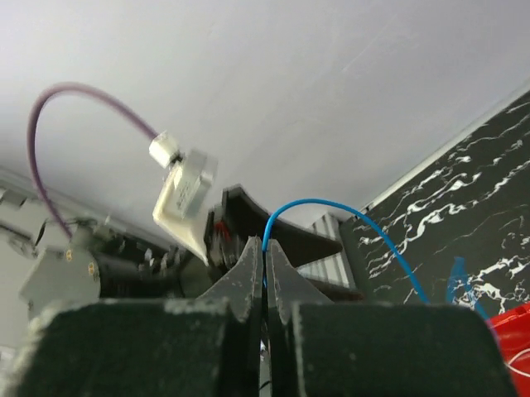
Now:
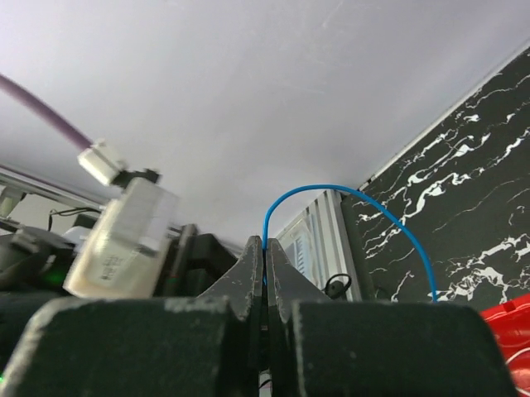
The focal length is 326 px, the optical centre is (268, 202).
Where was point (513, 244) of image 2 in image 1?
[507, 264]
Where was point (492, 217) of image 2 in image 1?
[487, 241]
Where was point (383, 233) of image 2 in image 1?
[386, 254]
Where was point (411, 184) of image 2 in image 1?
[410, 212]
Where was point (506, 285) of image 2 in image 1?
[503, 298]
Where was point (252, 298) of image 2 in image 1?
on the gripper
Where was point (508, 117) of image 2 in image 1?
[495, 160]
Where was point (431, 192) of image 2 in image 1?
[430, 219]
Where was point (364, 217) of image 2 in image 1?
[366, 240]
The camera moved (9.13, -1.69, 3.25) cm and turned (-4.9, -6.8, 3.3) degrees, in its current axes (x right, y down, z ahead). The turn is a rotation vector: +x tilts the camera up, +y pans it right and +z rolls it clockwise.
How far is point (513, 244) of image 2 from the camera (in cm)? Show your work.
In image 1: (507, 264)
Lens distortion: small
Without the rotation = (507, 264) rotated by (4.9, 6.8, -3.3) degrees = (572, 224)
Shift in x = 572 − 513 = 59 px
Pixels from centre = 572 − 268 = 304 px
Depth = (focal length × move right − pixels from centre × move ahead) / shift = (326 × 9.13 − 304 × 3.25) / 59 = (2976.38 − 988) / 59 = 1988.38 / 59 = 33.7 cm
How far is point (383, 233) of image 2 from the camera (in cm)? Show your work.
In image 1: (386, 254)
Lens distortion: small
Without the rotation = (386, 254) rotated by (4.9, 6.8, -3.3) degrees = (433, 219)
Shift in x = 433 − 383 = 50 px
Pixels from centre = 433 − 268 = 165 px
Depth = (focal length × move right − pixels from centre × move ahead) / shift = (326 × 9.13 − 165 × 3.25) / 50 = (2976.38 − 536.25) / 50 = 2440.13 / 50 = 48.8 cm
